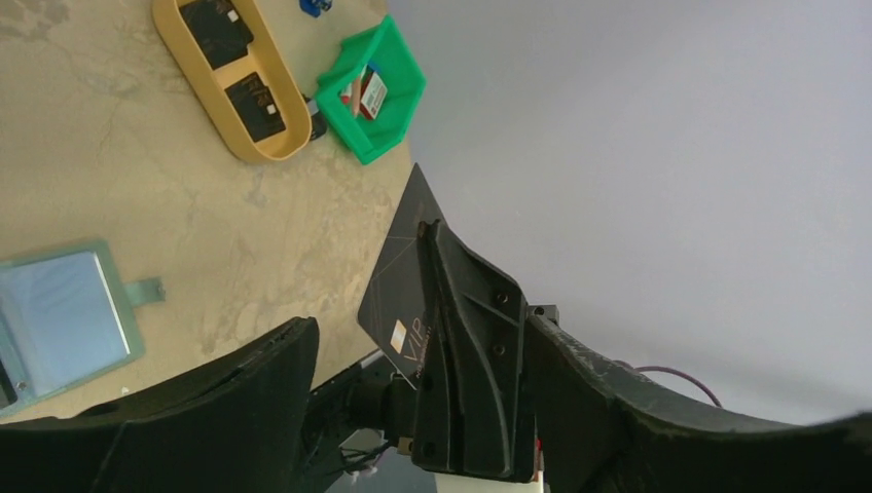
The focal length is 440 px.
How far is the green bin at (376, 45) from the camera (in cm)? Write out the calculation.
Physical size: about 16.5 cm
Edges: (341, 43), (405, 134)
Size in the image = sqrt((405 - 341)^2 + (134 - 43)^2) = 111 px
Distance = focal length * physical size / size in the image = 440 * 16.5 / 111 = 65.4 cm
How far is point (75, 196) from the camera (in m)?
0.350
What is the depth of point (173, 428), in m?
0.068
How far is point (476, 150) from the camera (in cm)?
76.6
